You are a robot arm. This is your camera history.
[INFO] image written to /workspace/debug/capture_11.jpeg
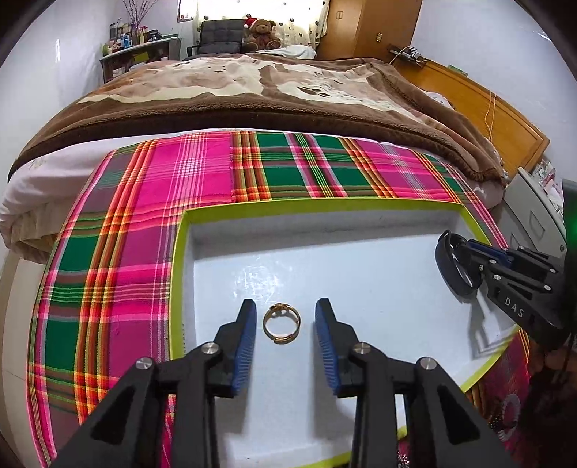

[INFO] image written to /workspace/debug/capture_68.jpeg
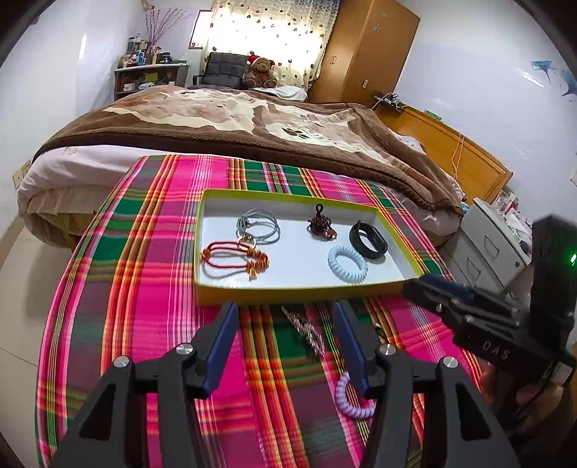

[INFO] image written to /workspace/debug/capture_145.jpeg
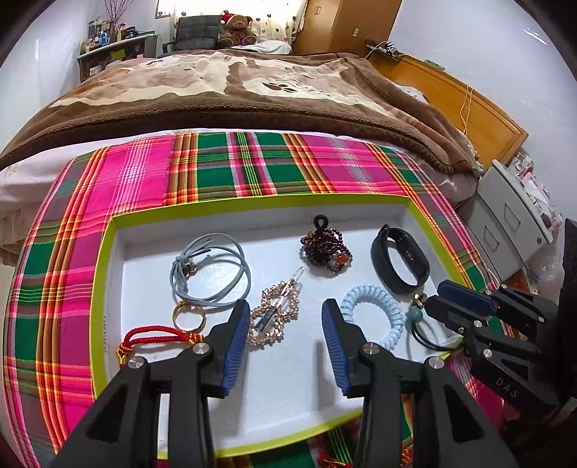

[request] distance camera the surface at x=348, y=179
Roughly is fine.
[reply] That's 262mm.
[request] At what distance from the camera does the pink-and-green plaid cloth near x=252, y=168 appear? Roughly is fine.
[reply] 233mm from the camera.
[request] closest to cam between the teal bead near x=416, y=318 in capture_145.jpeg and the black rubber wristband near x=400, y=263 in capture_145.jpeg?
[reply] The teal bead is the nearer one.
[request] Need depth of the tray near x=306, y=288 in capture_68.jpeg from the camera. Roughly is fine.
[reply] Around 192mm.
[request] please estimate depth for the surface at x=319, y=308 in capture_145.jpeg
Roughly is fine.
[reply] Roughly 149mm from the viewpoint.
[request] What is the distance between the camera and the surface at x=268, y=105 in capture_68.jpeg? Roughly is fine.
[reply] The surface at x=268, y=105 in capture_68.jpeg sits about 1350mm away.
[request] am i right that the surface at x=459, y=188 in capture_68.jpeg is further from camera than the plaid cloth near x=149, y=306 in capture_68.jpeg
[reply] yes
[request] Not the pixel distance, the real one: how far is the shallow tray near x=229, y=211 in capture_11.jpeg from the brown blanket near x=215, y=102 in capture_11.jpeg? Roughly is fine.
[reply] Around 327mm, point to point.
